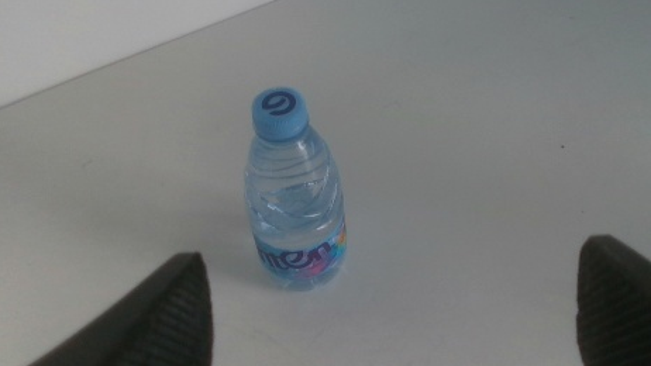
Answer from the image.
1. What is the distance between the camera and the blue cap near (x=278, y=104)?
37.5 cm
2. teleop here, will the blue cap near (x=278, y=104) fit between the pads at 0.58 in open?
no
